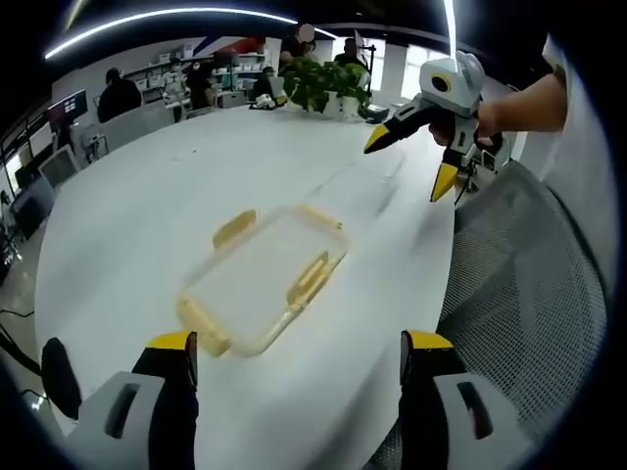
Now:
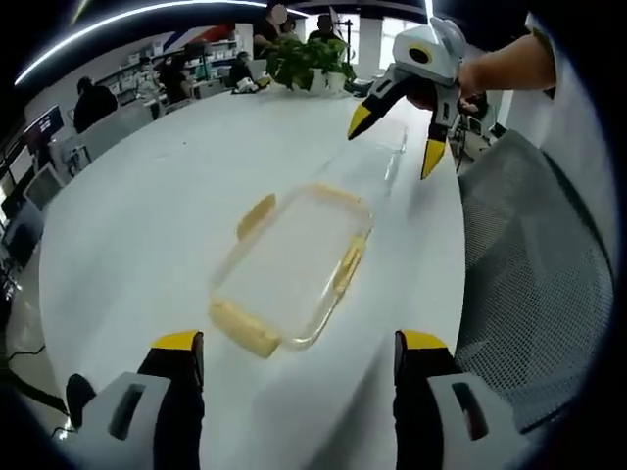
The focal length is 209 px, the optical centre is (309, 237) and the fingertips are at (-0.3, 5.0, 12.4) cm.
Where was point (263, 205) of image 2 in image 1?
[241, 219]
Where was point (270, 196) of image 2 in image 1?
[250, 211]
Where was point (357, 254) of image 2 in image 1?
[319, 276]
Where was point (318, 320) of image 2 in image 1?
[268, 333]
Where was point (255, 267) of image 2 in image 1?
[224, 275]
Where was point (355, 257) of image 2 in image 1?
[316, 278]
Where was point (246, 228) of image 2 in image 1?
[222, 238]
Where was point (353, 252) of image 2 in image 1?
[311, 274]
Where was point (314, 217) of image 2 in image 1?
[292, 237]
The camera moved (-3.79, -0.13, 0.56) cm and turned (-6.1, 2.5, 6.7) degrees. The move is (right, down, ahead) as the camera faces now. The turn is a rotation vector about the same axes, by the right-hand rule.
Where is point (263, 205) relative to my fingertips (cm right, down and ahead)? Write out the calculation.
Same point in image 1: (241, 219)
Lens distortion: small
Without the rotation = (241, 219) rotated by (6.1, -2.5, -6.7) degrees = (227, 205)
Shift in x = 227 - 263 = -36 px
Pixels from centre = 227 - 309 = -82 px
Depth = (focal length · move right - pixels from centre · move ahead) / shift = (209 · (-3.79) - (-82) · 0.56) / (-36) = (-792.11 - (-45.92)) / (-36) = -746.19 / (-36) = 20.7 cm
Right of the camera ≈ -4.7 cm
Down from the camera ≈ -3.3 cm
From the fingertips = (right, down, depth) - fingertips = (-4.7, -3.3, 20.7) - (-0.3, 5.0, 12.4) = (-4.4, -8.3, 8.3) cm
Would closing now pinch that exact spot? no
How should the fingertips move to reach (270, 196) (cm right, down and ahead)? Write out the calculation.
Same point in image 1: (250, 211)
Lens distortion: small
Without the rotation = (250, 211) rotated by (6.1, -2.5, -6.7) degrees = (235, 195)
Shift in x = 235 - 270 = -35 px
Pixels from centre = 235 - 309 = -74 px
Depth = (focal length · move right - pixels from centre · move ahead) / shift = (209 · (-3.79) - (-74) · 0.56) / (-35) = (-792.11 - (-41.44)) / (-35) = -750.67 / (-35) = 21.4 cm
Right of the camera = (x - centre x) · depth / focal length = (270 - 309) · 21.4 / 209 = -4.0 cm
Down from the camera = (y - centre y) · depth / focal length = (196 - 237) · 21.4 / 209 = -4.2 cm
From the fingertips = (right, down, depth) - fingertips = (-4.0, -4.2, 21.4) - (-0.3, 5.0, 12.4) = (-3.7, -9.2, 9.0) cm
Would closing now pinch that exact spot? no
